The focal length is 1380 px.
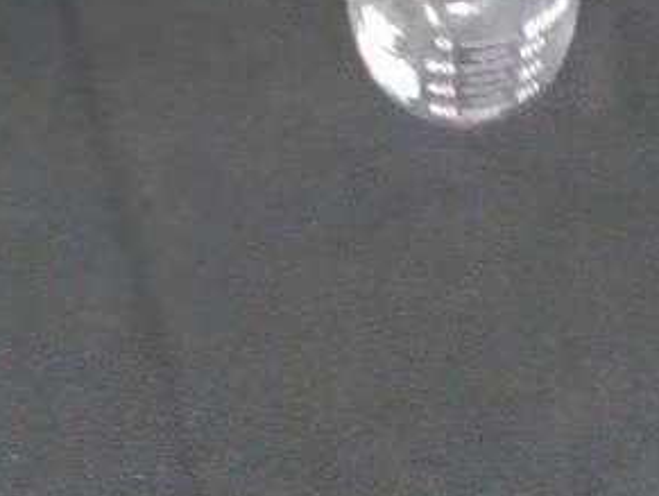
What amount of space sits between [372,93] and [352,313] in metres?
0.05

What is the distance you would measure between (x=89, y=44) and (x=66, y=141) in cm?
2.5

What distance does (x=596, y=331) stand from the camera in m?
0.30

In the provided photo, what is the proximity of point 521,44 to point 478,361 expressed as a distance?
70 mm

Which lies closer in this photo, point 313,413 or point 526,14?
point 526,14

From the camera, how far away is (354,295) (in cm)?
30.6

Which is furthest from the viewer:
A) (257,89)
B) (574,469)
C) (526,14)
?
(257,89)

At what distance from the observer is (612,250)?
303mm

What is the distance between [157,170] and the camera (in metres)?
0.32

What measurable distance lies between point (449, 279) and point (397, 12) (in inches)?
2.70

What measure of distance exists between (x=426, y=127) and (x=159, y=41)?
0.07 metres

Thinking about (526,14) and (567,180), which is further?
(567,180)

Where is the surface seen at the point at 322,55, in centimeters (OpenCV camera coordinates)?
(-0.2, -4.5, 32.1)

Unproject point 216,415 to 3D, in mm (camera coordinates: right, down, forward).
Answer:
(-24, 36, 301)

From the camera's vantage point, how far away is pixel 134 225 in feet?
1.03

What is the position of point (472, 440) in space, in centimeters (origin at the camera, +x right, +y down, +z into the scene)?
(3.0, 4.1, 29.5)

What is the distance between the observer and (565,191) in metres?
0.31

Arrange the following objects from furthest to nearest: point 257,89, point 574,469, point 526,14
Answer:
point 257,89 → point 574,469 → point 526,14

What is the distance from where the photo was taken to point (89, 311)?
0.31m

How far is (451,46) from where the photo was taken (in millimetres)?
271

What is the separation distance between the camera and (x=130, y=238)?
0.31 metres

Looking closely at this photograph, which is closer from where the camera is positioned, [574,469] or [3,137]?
[574,469]

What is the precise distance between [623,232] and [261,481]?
0.10 meters
